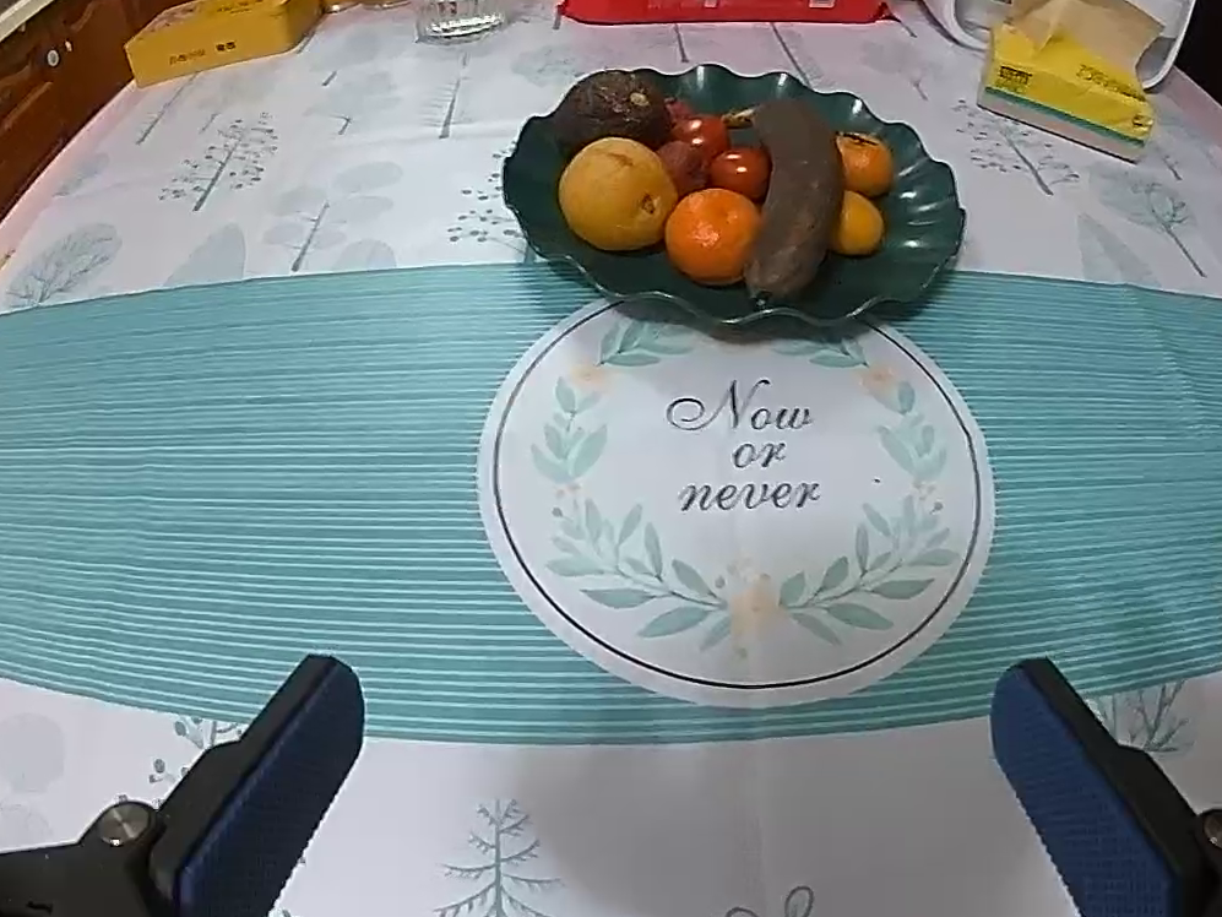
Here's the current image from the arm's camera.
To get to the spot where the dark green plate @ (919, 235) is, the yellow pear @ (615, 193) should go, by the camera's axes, 15.2cm right, 0.5cm down and 3.8cm forward.
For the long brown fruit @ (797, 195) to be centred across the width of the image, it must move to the left.
